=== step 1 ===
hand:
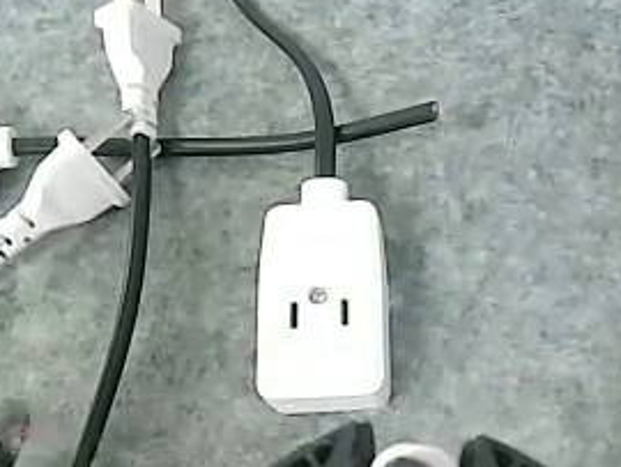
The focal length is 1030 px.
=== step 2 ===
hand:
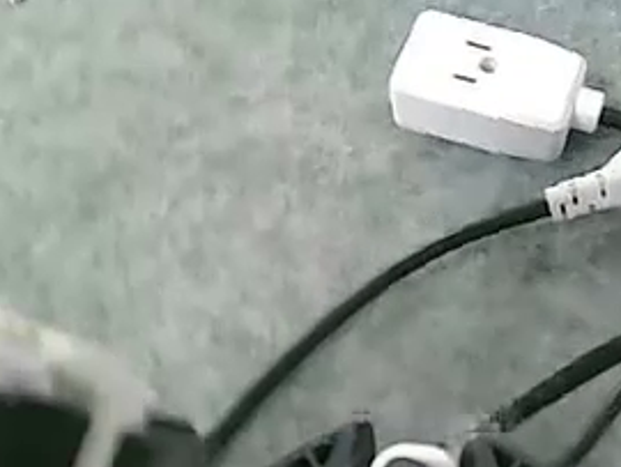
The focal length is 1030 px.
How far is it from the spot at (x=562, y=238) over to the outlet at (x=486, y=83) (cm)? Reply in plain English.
Looks like 4.6 cm.

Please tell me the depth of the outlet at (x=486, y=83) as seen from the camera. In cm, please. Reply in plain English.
Close to 27.2 cm.

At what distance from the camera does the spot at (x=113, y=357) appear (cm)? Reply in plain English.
Approximately 28.2 cm.

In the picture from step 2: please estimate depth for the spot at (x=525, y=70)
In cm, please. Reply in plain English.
27.1 cm or so.

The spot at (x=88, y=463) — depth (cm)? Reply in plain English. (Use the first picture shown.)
The depth is 26.9 cm.

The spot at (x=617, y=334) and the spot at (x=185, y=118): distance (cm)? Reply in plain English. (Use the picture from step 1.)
It's about 13.9 cm.

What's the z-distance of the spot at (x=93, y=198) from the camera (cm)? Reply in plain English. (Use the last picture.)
Its depth is about 31.5 cm.

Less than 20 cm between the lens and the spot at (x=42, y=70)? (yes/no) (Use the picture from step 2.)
No.

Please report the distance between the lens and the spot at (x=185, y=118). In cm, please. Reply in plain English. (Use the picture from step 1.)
It's about 30.8 cm away.

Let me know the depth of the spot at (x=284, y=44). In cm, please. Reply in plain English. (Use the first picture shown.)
That's 30.0 cm.

